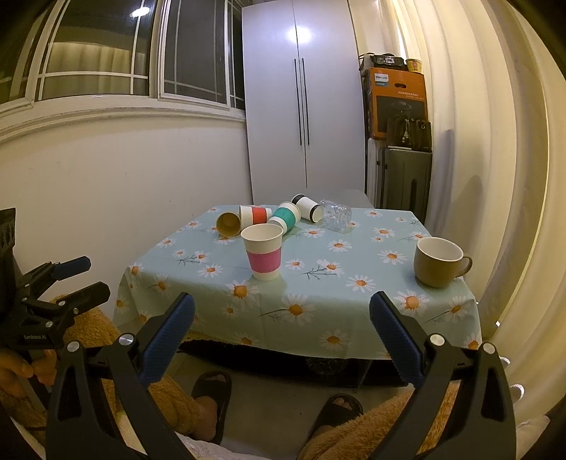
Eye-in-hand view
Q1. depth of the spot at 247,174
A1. 1928 mm.

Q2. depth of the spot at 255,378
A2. 588 mm.

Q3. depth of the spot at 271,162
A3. 1843 mm.

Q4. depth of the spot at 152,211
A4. 897 mm.

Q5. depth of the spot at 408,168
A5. 1123 mm.

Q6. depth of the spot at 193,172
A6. 1188 mm.

